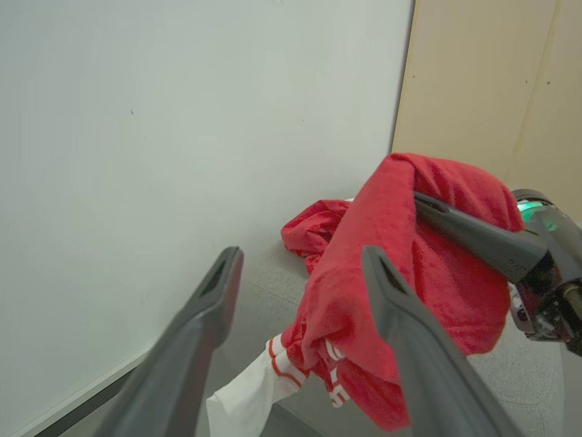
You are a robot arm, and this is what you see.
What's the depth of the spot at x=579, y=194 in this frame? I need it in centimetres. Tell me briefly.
The spot at x=579, y=194 lies at roughly 114.1 centimetres from the camera.

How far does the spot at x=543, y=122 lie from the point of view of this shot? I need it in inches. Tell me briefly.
The spot at x=543, y=122 lies at roughly 43.1 inches from the camera.

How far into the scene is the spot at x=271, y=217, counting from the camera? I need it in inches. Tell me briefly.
The z-distance from the camera to the spot at x=271, y=217 is 36.1 inches.

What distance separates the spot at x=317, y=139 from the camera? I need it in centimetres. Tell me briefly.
From the viewpoint of this photo, the spot at x=317, y=139 is 99.9 centimetres away.

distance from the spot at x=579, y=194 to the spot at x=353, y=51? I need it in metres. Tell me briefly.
The real-world distance between the spot at x=579, y=194 and the spot at x=353, y=51 is approximately 1.070 metres.

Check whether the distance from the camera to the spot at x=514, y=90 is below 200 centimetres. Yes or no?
Yes

